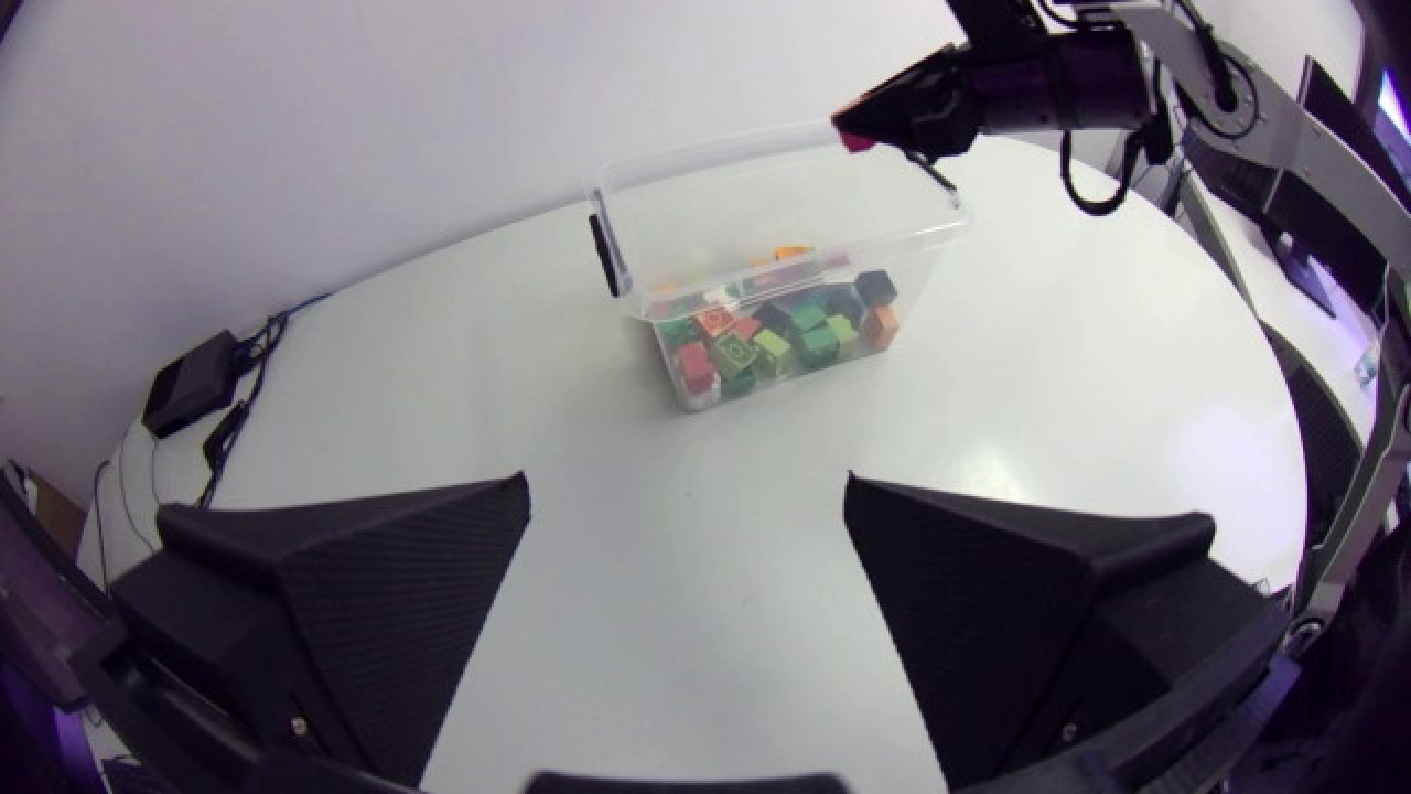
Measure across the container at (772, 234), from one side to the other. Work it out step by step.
True size: about 22.9 cm
Edge pixels: (752, 133), (825, 367)
Size in pixels = sqrt((825 - 752)^2 + (367 - 133)^2) = 245 px
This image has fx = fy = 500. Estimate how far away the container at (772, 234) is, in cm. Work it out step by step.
Distance = focal length * true size / size in pixels = 500 * 22.9 / 245 = 46.7 cm
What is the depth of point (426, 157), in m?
0.56
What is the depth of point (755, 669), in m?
0.32
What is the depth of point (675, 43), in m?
0.56
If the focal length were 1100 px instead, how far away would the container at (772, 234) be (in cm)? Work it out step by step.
Distance = focal length * true size / size in pixels = 1100 * 22.9 / 245 = 102.8 cm
